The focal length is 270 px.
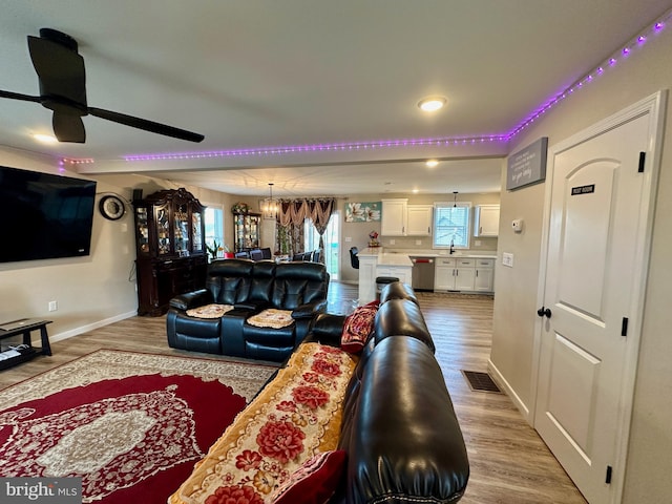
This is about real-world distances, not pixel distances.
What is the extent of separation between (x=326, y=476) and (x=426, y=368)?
493 millimetres

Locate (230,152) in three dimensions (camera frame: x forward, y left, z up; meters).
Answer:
(3.32, 1.30, 1.22)

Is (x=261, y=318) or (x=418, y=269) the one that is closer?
(x=261, y=318)

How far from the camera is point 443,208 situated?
675 cm

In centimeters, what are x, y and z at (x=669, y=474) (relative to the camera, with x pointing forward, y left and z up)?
(110, -136, -90)

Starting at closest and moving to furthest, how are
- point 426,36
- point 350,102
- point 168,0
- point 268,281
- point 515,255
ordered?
point 168,0 < point 426,36 < point 350,102 < point 515,255 < point 268,281

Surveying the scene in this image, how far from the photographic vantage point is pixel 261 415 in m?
1.34

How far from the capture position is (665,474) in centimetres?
112

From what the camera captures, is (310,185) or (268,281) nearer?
(268,281)

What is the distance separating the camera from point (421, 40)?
1.33 metres

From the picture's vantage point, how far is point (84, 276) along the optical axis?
3.87 meters

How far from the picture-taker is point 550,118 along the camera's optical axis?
200 cm

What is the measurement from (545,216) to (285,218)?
647cm

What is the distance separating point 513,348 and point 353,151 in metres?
2.52

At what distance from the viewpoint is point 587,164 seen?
158 centimetres

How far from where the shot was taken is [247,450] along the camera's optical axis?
114 cm

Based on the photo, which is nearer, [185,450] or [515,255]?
[185,450]

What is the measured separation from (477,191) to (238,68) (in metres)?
6.14

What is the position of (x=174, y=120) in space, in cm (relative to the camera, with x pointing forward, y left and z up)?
(235, 140, 115)

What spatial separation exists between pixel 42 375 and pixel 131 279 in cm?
208

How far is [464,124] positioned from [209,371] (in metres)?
3.44

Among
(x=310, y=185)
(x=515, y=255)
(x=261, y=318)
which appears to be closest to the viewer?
(x=515, y=255)

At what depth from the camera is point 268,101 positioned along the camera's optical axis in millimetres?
1994
